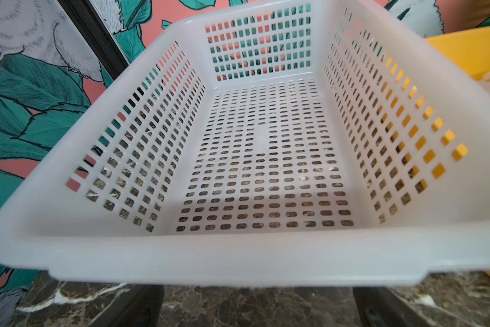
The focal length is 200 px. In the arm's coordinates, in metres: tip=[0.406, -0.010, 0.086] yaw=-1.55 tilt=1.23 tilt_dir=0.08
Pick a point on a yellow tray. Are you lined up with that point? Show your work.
Yellow tray: pixel (479, 49)
Spot straight below the gripper: (272, 310)
Gap right in the picture ≈ 0.251 m
Gap up in the picture ≈ 0.213 m
Picture right, in the arm's axes = (cos(yaw), sin(yaw)) = (cos(-1.55), sin(-1.55)) = (0.021, -1.000)
Picture up, in the arm's axes = (-sin(yaw), cos(yaw)) = (1.000, 0.021)
Move = gap right × picture right + gap up × picture up = 0.251 × (0.021, -1.000) + 0.213 × (1.000, 0.021) = (0.218, -0.247) m
Target = tip + move = (0.406, -0.010) + (0.218, -0.247) = (0.624, -0.257) m
Length of the move = √(0.218² + (-0.247)²) = 0.329 m
Lined up (within 0.02 m)? 0.329 ≥ 0.02, so no
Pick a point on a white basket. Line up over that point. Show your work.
White basket: pixel (343, 166)
Spot straight below the gripper: (272, 310)
Gap right in the picture ≈ 0.082 m
Gap up in the picture ≈ 0.112 m
Picture right, in the arm's axes = (cos(yaw), sin(yaw)) = (cos(-1.55), sin(-1.55)) = (0.021, -1.000)
Picture up, in the arm's axes = (-sin(yaw), cos(yaw)) = (1.000, 0.021)
Move = gap right × picture right + gap up × picture up = 0.082 × (0.021, -1.000) + 0.112 × (1.000, 0.021) = (0.114, -0.080) m
Target = tip + move = (0.406, -0.010) + (0.114, -0.080) = (0.520, -0.090) m
Length of the move = √(0.114² + (-0.080)²) = 0.139 m
Lined up to begin with (within 0.02 m)? 0.139 ≥ 0.02, so no
